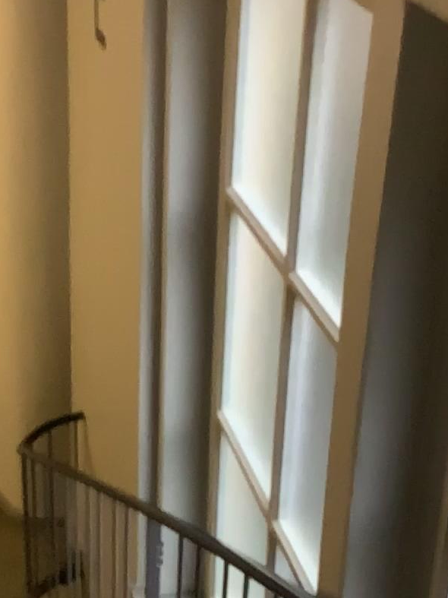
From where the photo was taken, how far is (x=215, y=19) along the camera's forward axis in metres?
3.72

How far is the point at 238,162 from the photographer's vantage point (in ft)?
11.8

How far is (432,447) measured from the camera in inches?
98.7

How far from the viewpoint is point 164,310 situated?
14.4ft

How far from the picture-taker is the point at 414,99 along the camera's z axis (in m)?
2.24

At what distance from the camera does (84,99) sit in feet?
15.2

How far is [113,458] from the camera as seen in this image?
16.2ft

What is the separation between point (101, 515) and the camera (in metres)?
4.39

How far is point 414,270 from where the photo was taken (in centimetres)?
236
